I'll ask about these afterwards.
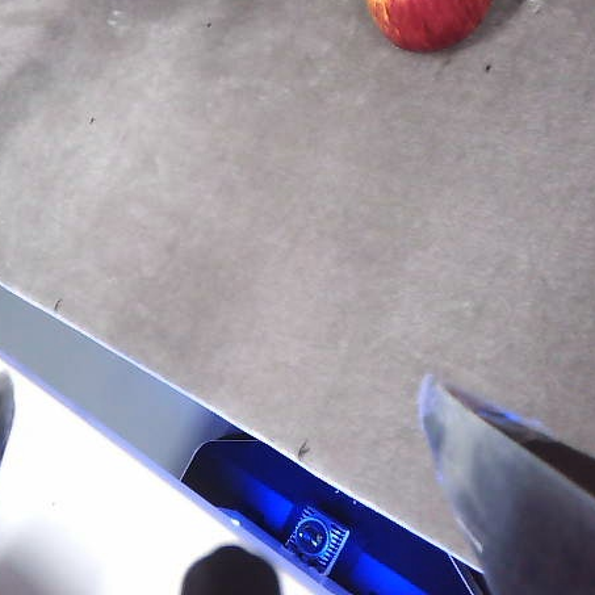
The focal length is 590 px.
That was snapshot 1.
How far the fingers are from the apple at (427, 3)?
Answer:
28.1 cm
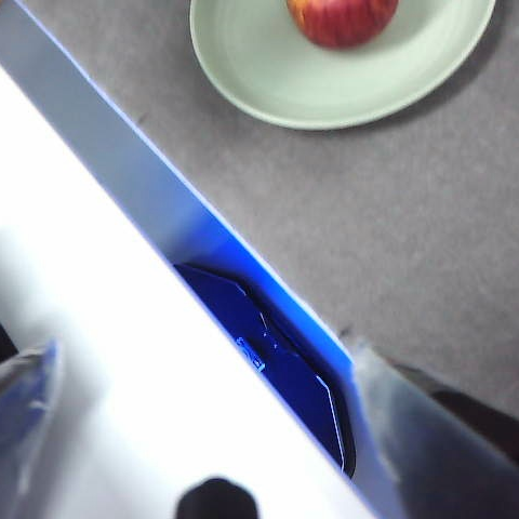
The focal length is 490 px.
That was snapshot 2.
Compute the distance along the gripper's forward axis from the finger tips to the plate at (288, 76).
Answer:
25.8 cm
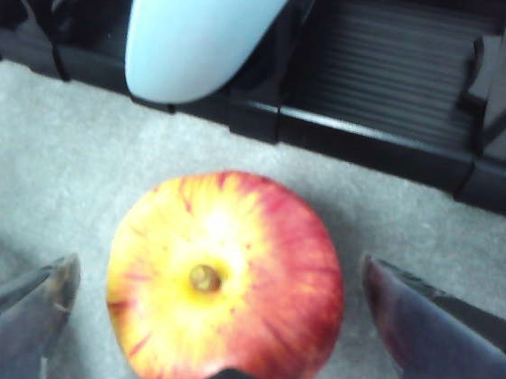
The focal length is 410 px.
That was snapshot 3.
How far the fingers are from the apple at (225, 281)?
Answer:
2.9 cm
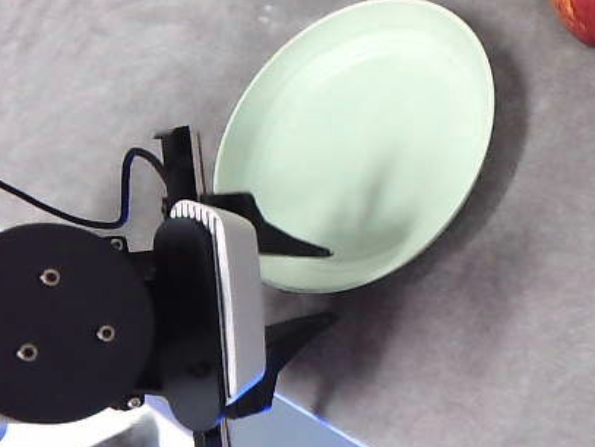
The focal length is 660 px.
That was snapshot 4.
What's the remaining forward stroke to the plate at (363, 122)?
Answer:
33.7 cm
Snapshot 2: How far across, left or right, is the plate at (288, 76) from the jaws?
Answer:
5.7 cm to the right
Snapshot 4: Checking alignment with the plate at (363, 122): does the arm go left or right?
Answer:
left
